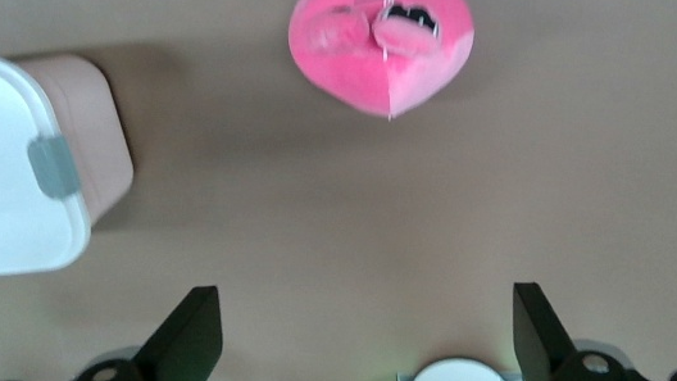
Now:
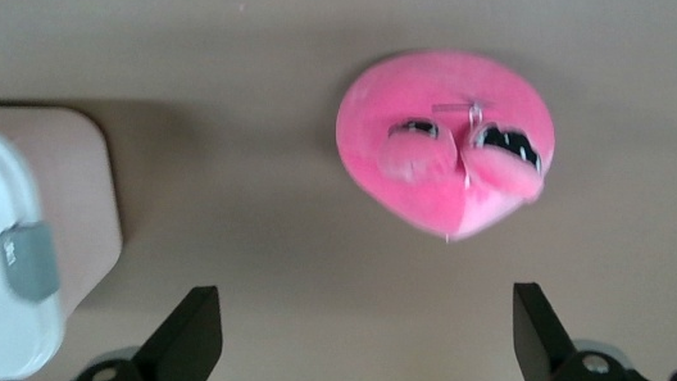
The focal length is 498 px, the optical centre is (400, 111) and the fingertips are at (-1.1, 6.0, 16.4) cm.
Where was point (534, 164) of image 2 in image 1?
[430, 29]
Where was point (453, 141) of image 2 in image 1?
[366, 20]
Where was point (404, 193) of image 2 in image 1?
[333, 69]
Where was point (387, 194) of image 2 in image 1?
[325, 77]
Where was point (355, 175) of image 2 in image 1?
[306, 71]
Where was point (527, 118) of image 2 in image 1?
[439, 3]
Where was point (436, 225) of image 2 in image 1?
[375, 104]
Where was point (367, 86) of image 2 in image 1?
out of view
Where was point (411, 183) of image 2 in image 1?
[329, 51]
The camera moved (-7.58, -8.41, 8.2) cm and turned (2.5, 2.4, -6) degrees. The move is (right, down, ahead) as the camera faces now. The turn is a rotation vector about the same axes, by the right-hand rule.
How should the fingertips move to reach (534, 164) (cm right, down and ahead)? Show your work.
Same point in image 1: (430, 29)
Lens distortion: small
Corrected for the turn = (430, 29) rotated by (-2.5, -2.4, 6) degrees = (416, 54)
Parallax in x = 416 - 534 = -118 px
Pixels from centre = 416 - 400 = 16 px
Depth = (focal length * move right - pixels from centre * move ahead) / parallax = (498 * (-7.58) - 16 * 8.2) / (-118) = (-3774.84 - 131.2) / (-118) = -3906.04 / (-118) = 33.1 cm
Right of the camera = (x - centre x) * depth / focal length = (534 - 400) * 33.1 / 498 = 8.9 cm
Down from the camera = (y - centre y) * depth / focal length = (164 - 111) * 33.1 / 498 = 3.5 cm
Offset = (right, down, depth) - fingertips = (8.9, 3.5, 33.1) - (-1.1, 6.0, 16.4) = (10.0, -2.5, 16.7) cm
If I closed now, would that point be between the fingertips? no
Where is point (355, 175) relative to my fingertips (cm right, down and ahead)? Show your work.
Same point in image 1: (306, 71)
Lens distortion: small
Corrected for the turn = (306, 71) rotated by (-2.5, -2.4, 6) degrees = (288, 82)
Parallax in y = 82 - 175 = -93 px
Pixels from centre = 82 - 111 = -29 px
Depth = (focal length * move down - pixels from centre * move ahead) / parallax = (498 * (-8.41) - (-29) * 8.2) / (-93) = (-4188.18 - (-237.8)) / (-93) = -3950.38 / (-93) = 42.5 cm
Right of the camera = (x - centre x) * depth / focal length = (355 - 400) * 42.5 / 498 = -3.8 cm
Down from the camera = (y - centre y) * depth / focal length = (175 - 111) * 42.5 / 498 = 5.5 cm
Offset = (right, down, depth) - fingertips = (-3.8, 5.5, 42.5) - (-1.1, 6.0, 16.4) = (-2.7, -0.5, 26.1) cm
If I closed now, would that point be between the fingertips? no
